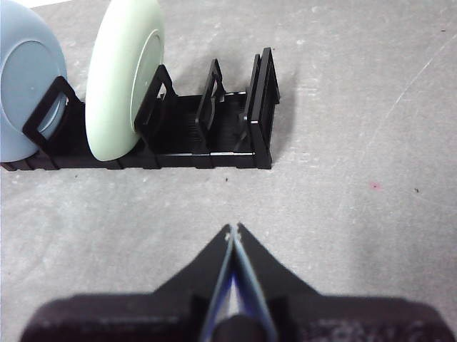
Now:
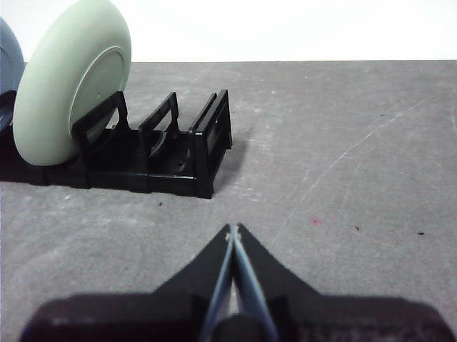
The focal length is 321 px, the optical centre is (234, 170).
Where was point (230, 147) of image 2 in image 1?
[278, 102]
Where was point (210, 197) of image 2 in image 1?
[270, 168]
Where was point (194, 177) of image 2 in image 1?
[253, 153]
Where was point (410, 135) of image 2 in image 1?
out of view
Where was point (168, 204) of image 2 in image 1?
[233, 179]
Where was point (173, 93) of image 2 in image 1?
[215, 61]
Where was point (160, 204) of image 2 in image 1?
[226, 179]
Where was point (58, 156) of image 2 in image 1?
[128, 150]
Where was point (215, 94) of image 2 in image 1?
[258, 56]
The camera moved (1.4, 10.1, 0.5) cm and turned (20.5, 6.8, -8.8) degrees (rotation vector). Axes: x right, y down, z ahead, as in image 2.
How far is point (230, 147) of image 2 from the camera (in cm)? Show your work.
In image 1: (278, 102)
Lens distortion: small
Without the rotation = (278, 102) rotated by (-20.5, -6.8, 8.8) degrees = (240, 222)
Shift in y = 222 - 147 = 75 px
Pixels from centre = 222 - 170 = 52 px
Depth = (focal length * move down - pixels from centre * move ahead) / shift = (321 * 10.1 - 52 * 0.5) / 75 = (3242.1 - 26) / 75 = 3216.1 / 75 = 42.9 cm
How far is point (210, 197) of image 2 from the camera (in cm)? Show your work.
In image 1: (270, 168)
Lens distortion: small
Without the rotation = (270, 168) rotated by (-20.5, -6.8, 8.8) degrees = (223, 290)
Shift in y = 290 - 197 = 93 px
Pixels from centre = 290 - 170 = 120 px
Depth = (focal length * move down - pixels from centre * move ahead) / shift = (321 * 10.1 - 120 * 0.5) / 93 = (3242.1 - 60) / 93 = 3182.1 / 93 = 34.2 cm
